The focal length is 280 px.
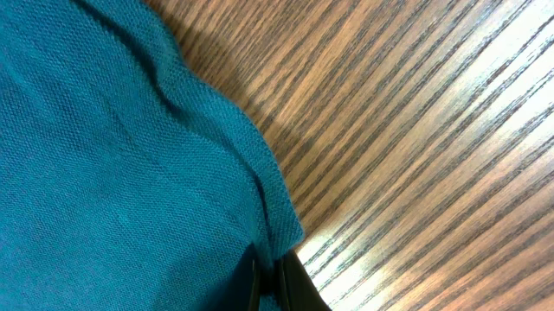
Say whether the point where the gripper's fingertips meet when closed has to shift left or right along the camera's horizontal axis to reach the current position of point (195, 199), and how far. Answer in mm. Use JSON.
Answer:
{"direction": "left", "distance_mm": 26}

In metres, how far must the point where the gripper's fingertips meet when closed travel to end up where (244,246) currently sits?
0.011

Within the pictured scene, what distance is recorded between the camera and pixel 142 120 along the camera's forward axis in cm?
8.7

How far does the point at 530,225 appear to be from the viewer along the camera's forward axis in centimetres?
8.6

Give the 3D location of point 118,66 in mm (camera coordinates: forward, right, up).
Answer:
(82, -46, 26)

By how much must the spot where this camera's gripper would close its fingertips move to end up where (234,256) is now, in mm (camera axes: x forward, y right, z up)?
(4, -14, -1)

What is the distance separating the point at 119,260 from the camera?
0.107 m

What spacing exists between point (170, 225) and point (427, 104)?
91 mm

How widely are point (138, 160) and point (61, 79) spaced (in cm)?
3.3

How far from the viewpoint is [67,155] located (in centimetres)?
9.5

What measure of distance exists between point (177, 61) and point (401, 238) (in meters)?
0.089

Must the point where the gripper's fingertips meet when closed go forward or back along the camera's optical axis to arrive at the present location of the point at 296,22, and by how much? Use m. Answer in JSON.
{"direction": "back", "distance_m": 0.019}

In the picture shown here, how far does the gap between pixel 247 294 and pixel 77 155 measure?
0.076 m

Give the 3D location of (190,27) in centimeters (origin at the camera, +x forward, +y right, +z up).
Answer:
(8.0, -2.4, 3.6)

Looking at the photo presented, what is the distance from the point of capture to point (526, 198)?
0.274 feet

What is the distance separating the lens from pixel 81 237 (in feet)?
0.351

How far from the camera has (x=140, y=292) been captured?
0.112 m

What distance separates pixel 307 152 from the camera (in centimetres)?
8.7

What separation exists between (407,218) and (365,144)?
0.094 feet

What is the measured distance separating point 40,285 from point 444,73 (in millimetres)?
171

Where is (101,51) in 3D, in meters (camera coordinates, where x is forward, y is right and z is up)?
(0.081, -0.051, 0.030)

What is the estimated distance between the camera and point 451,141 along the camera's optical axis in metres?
0.081
